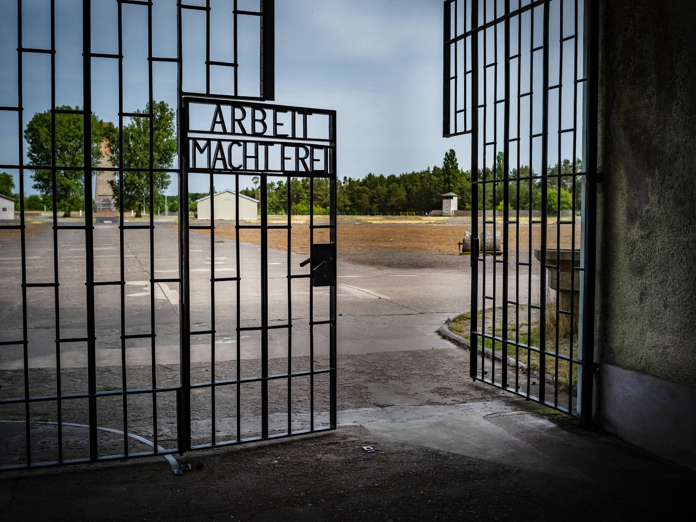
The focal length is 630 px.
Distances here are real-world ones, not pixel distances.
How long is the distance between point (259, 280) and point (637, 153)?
13.0 m

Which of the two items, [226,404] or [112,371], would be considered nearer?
[226,404]

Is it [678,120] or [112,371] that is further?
[112,371]

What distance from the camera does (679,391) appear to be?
4284 mm

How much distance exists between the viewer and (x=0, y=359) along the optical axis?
749cm

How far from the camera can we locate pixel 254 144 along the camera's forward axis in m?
4.77

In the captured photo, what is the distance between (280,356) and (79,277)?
10.7 metres

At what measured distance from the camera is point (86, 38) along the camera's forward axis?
422 centimetres

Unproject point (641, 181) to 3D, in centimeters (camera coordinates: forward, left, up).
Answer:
(464, -215, 58)

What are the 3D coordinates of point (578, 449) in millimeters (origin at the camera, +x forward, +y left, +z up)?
(4644, -1691, -1379)

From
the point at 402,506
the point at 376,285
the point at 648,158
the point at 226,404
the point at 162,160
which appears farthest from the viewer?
the point at 376,285

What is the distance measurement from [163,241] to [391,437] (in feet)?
97.2

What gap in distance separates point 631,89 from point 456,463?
302 centimetres

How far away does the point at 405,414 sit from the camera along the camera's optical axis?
560 centimetres

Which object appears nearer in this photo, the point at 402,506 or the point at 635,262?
the point at 402,506

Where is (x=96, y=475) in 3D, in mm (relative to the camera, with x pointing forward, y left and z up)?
(4157, 1647, -1408)

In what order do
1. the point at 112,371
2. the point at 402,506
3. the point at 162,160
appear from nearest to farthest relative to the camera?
the point at 402,506
the point at 112,371
the point at 162,160

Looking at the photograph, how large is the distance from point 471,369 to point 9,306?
9.10 meters

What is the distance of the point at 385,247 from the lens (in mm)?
30703

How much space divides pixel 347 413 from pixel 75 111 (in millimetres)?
3289

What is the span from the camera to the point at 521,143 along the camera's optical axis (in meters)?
5.94

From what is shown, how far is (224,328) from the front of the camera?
384 inches

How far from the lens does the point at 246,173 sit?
186 inches
